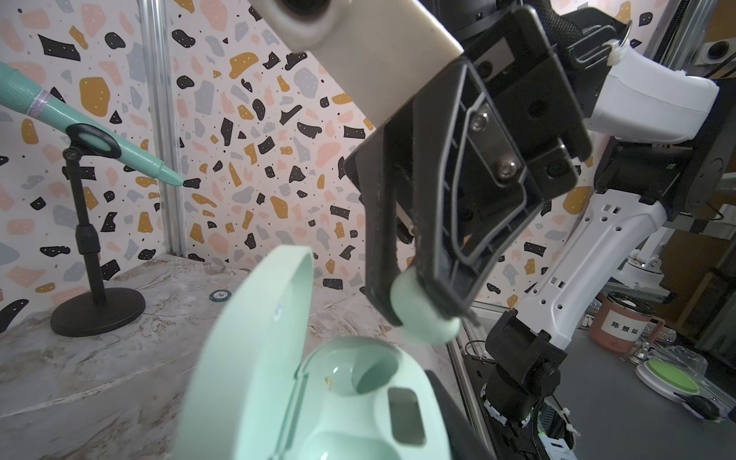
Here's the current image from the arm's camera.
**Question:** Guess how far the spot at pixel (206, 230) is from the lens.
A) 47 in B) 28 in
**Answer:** B)

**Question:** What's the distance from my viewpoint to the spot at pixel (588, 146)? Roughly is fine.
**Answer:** 4 in.

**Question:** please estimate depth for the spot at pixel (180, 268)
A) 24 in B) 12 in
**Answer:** A)

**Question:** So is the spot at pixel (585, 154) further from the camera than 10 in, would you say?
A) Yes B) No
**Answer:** B)

